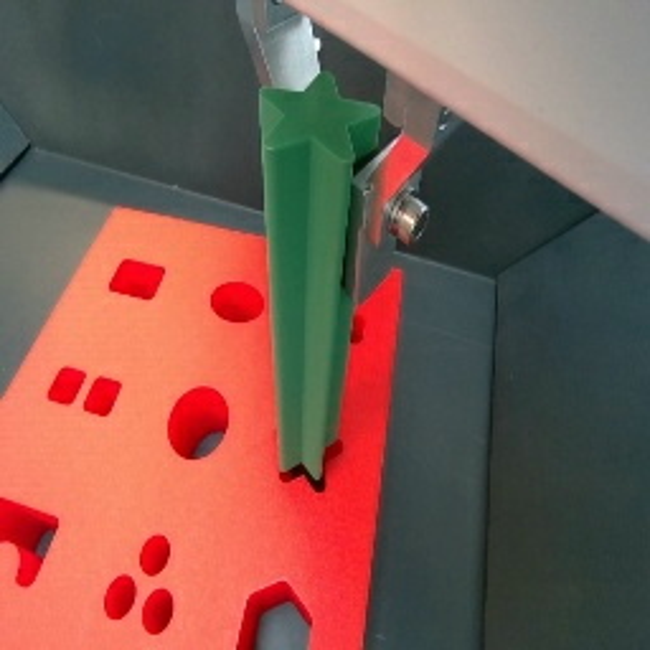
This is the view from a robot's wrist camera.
**Checking: how far is the surface at 625,344 from my camera right now in inches?**
9.1 inches

**Which is nearer to the camera, would you say: the surface at 237,128 or the surface at 458,501?**
the surface at 458,501

**At what distance from the camera does the surface at 481,158 appear in inches?**
11.8 inches

**Which one is closer to the lens, the surface at 417,344 or the surface at 39,209, in this image?**
the surface at 417,344

